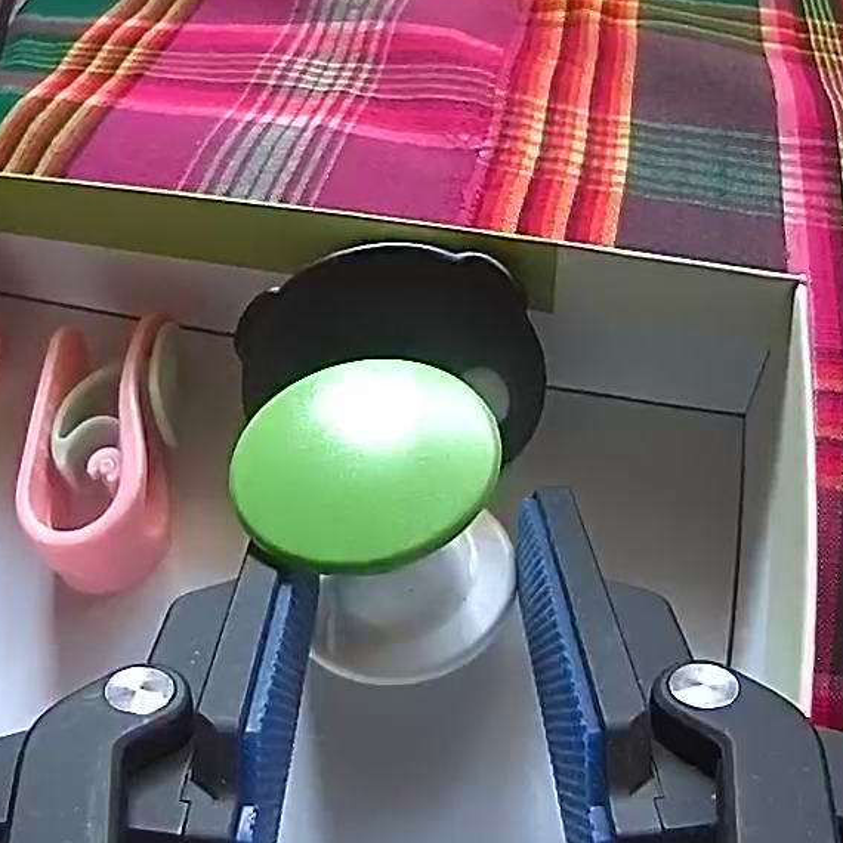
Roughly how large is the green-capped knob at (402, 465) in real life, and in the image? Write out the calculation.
Physical size: about 3.1 cm
Endpoints: (231, 465), (500, 465)
Apparent size = 500 - 231 = 269 px
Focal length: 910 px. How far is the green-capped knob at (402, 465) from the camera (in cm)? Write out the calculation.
Depth = focal length * physical size / apparent size = 910 * 3.1 / 269 = 10.5 cm
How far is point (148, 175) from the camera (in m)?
0.205
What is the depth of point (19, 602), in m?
0.135
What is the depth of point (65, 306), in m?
0.177
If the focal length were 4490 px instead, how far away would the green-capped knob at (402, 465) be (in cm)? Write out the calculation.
Depth = focal length * physical size / apparent size = 4490 * 3.1 / 269 = 51.7 cm
